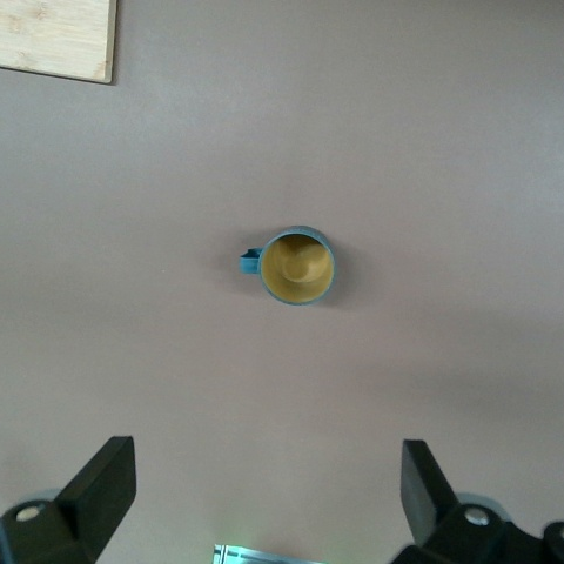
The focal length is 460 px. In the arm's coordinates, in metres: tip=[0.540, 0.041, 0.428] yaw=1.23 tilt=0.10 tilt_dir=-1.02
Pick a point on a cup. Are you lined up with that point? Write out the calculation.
Cup: pixel (295, 264)
Spot straight below the gripper: (312, 265)
Gap right in the picture ≈ -0.021 m
Gap up in the picture ≈ 0.001 m
Picture right, in the arm's axes = (cos(yaw), sin(yaw)) = (cos(1.23), sin(1.23)) = (0.334, 0.942)
Picture up, in the arm's axes = (-sin(yaw), cos(yaw)) = (-0.942, 0.334)
Move = gap right × picture right + gap up × picture up = -0.021 × (0.334, 0.942) + 0.001 × (-0.942, 0.334) = (-0.008, -0.019) m
New position = tip + move = (0.540, 0.041) + (-0.008, -0.019) = (0.532, 0.022) m
Length of the move = √((-0.008)² + (-0.019)²) = 0.021 m
Lined up (within 0.02 m)? 0.021 ≥ 0.02, so no
